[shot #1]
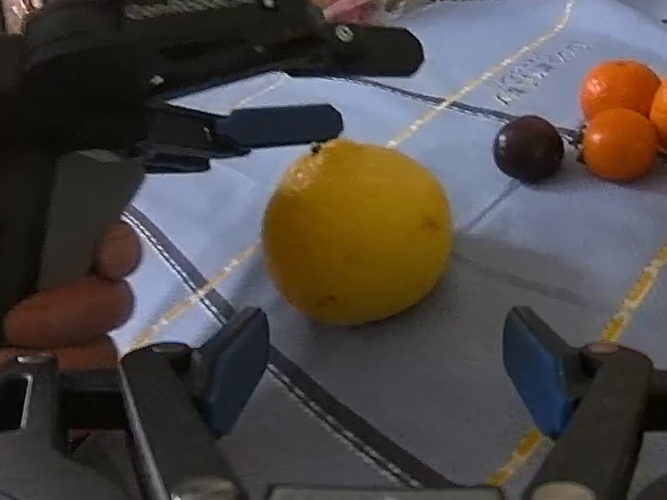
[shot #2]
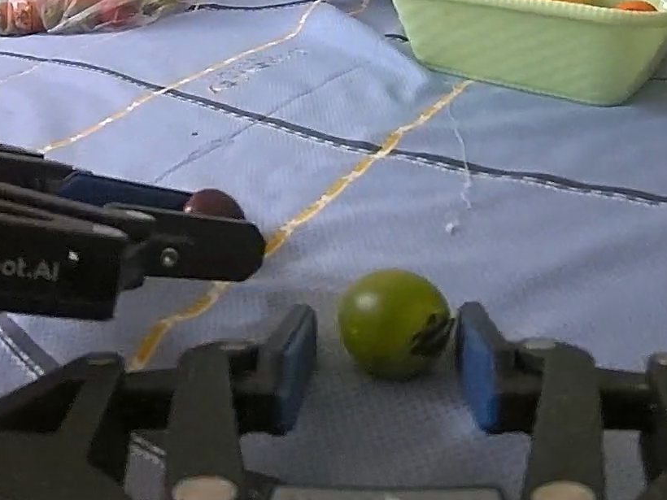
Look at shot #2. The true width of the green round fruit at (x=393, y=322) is 2.6 centimeters.
